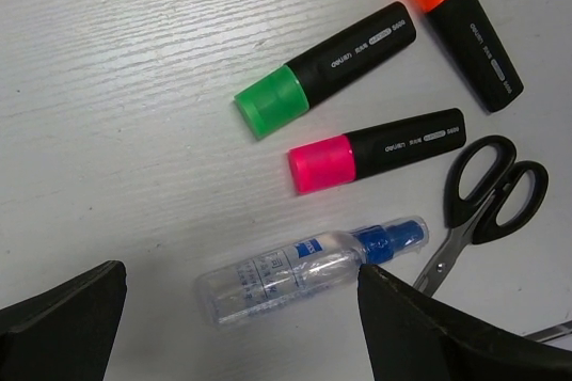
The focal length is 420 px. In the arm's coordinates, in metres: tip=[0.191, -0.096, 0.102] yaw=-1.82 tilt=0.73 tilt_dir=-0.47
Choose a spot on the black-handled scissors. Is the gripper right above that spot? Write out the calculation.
Black-handled scissors: at (487, 194)
Going straight down, the gripper lands at: (215, 225)
Gap right in the image ~ 0.167 m
Gap up in the image ~ 0.016 m
Image right, in the arm's axes = (cos(yaw), sin(yaw)) = (cos(-1.82), sin(-1.82)) = (-0.247, -0.969)
Image up, in the arm's axes = (-sin(yaw), cos(yaw)) = (0.969, -0.247)
Move = gap right * image right + gap up * image up = 0.167 * (-0.247, -0.969) + 0.016 * (0.969, -0.247) = (-0.026, -0.166) m
New position = tip + move = (0.191, -0.096) + (-0.026, -0.166) = (0.165, -0.262) m
Distance to move = sqrt((-0.026)**2 + (-0.166)**2) = 0.168 m
Lined up (within 0.02 m)? 0.168 >= 0.02, so no
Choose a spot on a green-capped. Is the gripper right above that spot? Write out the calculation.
Green-capped: at (332, 66)
Going straight down, the gripper lands at: (215, 225)
Gap right in the image ~ 0.062 m
Gap up in the image ~ 0.086 m
Image right, in the arm's axes = (cos(yaw), sin(yaw)) = (cos(-1.82), sin(-1.82)) = (-0.247, -0.969)
Image up, in the arm's axes = (-sin(yaw), cos(yaw)) = (0.969, -0.247)
Move = gap right * image right + gap up * image up = 0.062 * (-0.247, -0.969) + 0.086 * (0.969, -0.247) = (0.068, -0.081) m
New position = tip + move = (0.191, -0.096) + (0.068, -0.081) = (0.259, -0.177) m
Distance to move = sqrt(0.068**2 + (-0.081)**2) = 0.106 m
Lined up (within 0.02 m)? 0.106 >= 0.02, so no
